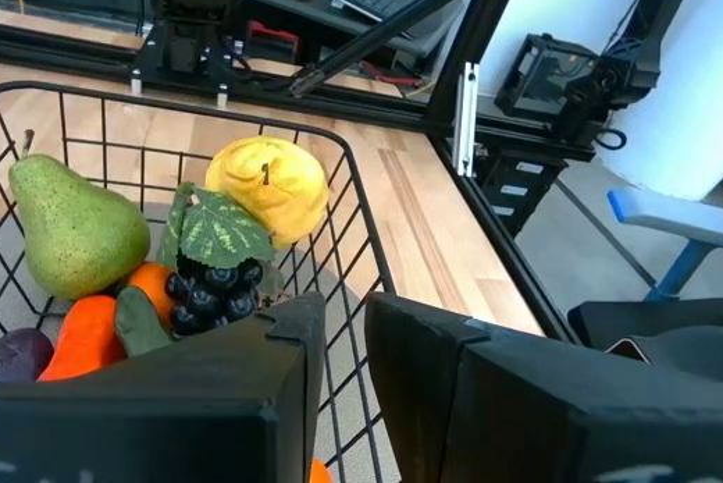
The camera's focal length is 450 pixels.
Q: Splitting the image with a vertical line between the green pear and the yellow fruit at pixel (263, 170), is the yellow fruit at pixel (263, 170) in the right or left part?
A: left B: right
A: B
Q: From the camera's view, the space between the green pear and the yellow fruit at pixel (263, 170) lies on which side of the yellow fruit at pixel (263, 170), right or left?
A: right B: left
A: B
